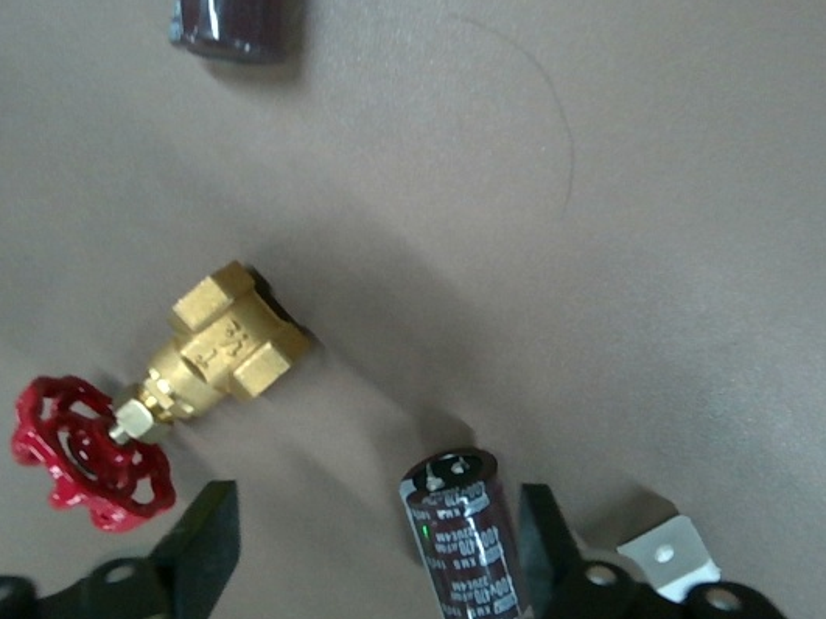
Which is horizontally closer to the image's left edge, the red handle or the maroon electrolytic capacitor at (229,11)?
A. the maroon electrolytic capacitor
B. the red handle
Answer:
B
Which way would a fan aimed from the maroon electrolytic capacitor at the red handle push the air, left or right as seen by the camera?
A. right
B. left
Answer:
B
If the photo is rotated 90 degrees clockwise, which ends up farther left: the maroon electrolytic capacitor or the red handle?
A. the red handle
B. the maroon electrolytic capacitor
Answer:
A
